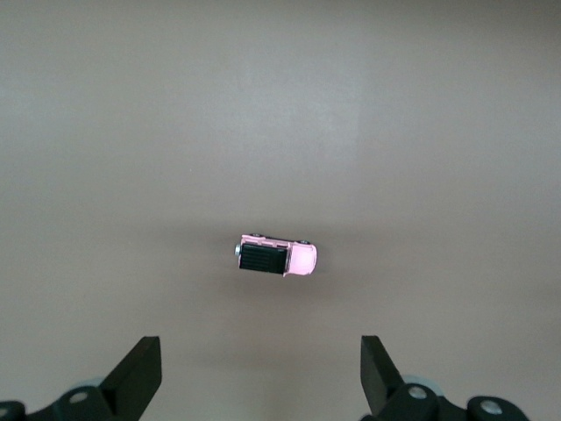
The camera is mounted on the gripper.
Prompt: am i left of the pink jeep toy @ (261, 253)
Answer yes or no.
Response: No.

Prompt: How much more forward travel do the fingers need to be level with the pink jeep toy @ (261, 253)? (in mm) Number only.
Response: 365

